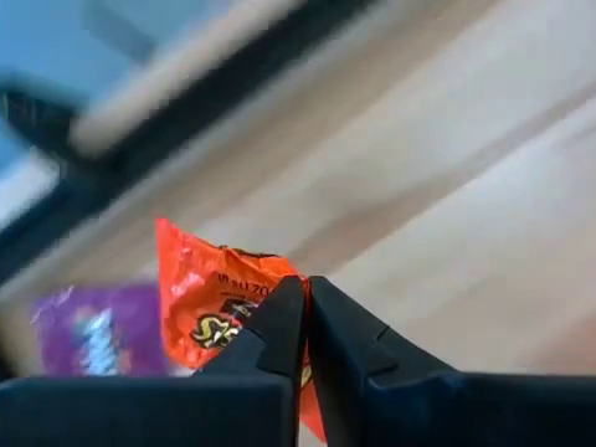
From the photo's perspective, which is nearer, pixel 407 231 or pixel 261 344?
pixel 261 344

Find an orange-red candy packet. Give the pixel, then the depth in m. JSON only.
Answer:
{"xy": [212, 309], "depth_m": 0.111}

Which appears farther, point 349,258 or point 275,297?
point 349,258

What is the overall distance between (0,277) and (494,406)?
0.796ft

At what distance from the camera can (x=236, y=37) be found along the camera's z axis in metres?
0.191

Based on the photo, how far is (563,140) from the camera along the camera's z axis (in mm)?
202

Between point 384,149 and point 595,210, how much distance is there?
0.107 meters

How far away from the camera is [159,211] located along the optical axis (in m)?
0.206

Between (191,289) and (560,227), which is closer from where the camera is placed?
(191,289)

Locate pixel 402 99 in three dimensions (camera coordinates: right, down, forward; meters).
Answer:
(0.051, -0.061, 0.201)

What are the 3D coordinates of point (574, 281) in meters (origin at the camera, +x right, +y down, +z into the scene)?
(0.137, 0.029, 0.207)

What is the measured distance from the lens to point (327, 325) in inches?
3.07

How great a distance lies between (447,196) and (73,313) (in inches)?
7.96

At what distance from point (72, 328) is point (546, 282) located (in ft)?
0.802

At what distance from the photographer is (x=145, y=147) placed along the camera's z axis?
196 mm

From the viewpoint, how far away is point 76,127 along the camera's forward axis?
191 millimetres

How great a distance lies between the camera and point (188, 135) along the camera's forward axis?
0.659 ft

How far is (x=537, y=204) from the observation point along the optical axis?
205mm
